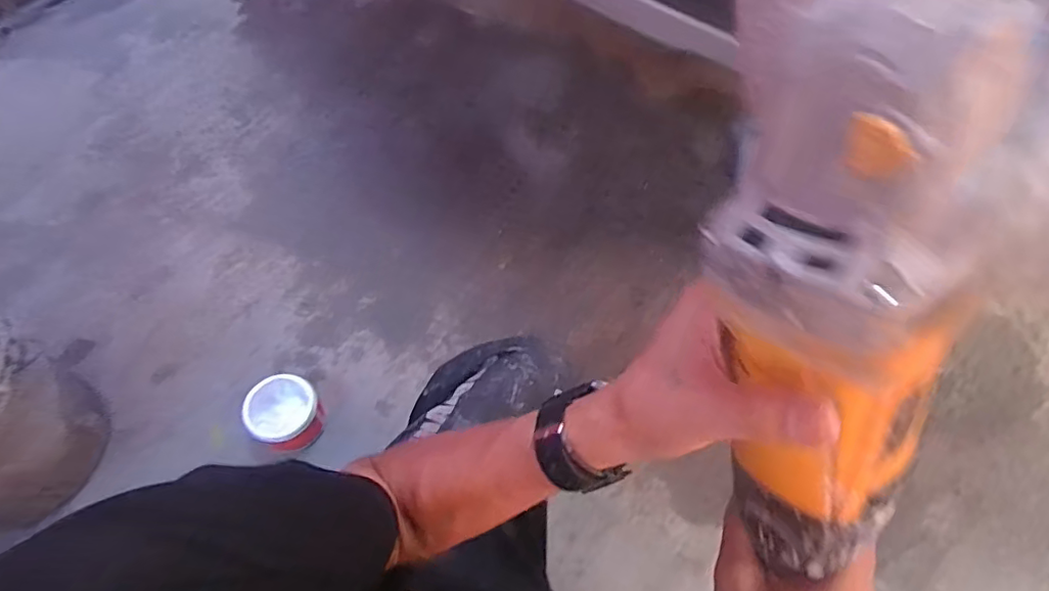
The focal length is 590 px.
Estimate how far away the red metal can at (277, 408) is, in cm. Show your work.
Opposite edges: (240, 412), (323, 412)
Physical span ≈ 13.1 cm
Span in the image = 323 − 240 = 83 px
Distance from the camera = focal length × physical span ÷ span in the image = 590 × 13.1 ÷ 83 = 93.1 cm
